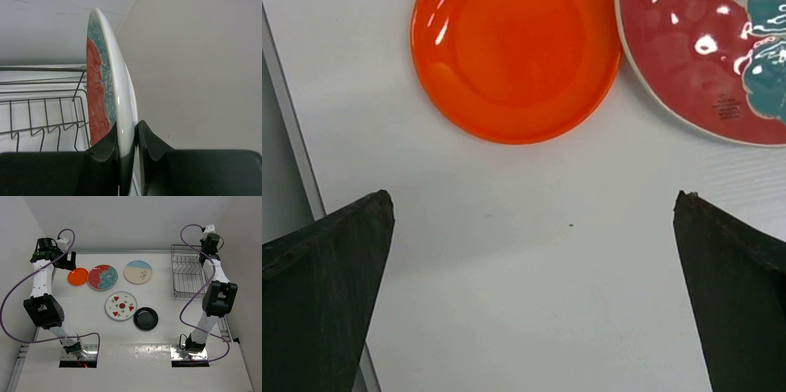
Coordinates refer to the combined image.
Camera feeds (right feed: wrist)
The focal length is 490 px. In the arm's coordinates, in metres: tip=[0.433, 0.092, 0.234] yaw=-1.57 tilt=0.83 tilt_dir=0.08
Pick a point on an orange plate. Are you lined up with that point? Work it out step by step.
Orange plate: at (515, 35)
Where the gripper would land if lowered vertically: (569, 155)
Error right in the image ~ -0.038 m
Error up in the image ~ 0.088 m
Image right, in the arm's axes = (cos(yaw), sin(yaw)) = (cos(-1.57), sin(-1.57)) = (0.001, -1.000)
Image up, in the arm's axes = (-sin(yaw), cos(yaw)) = (1.000, 0.001)
Move = error right * image right + error up * image up = -0.038 * (0.001, -1.000) + 0.088 * (1.000, 0.001) = (0.088, 0.038) m
New position = tip + move = (0.433, 0.092) + (0.088, 0.038) = (0.521, 0.130) m
Distance to move = sqrt(0.088**2 + 0.038**2) = 0.096 m
Lined up (within 0.02 m)? 0.096 >= 0.02, so no
